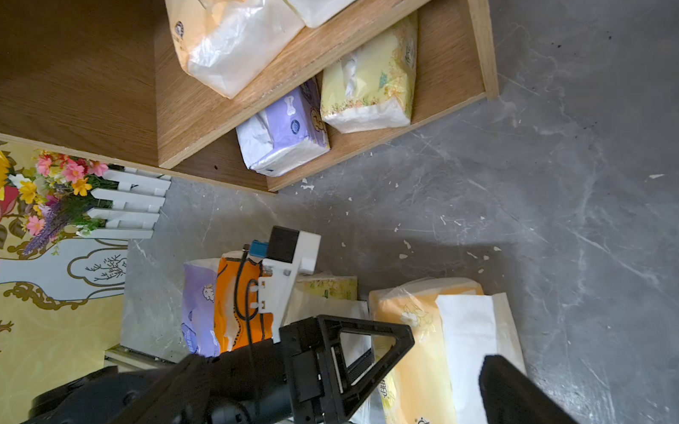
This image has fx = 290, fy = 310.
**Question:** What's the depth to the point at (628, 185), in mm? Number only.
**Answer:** 241

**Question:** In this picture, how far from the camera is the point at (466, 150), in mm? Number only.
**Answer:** 309

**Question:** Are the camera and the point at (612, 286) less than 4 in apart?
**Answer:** Nope

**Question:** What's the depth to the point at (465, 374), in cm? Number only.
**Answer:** 24.2

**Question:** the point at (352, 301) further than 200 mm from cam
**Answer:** Yep

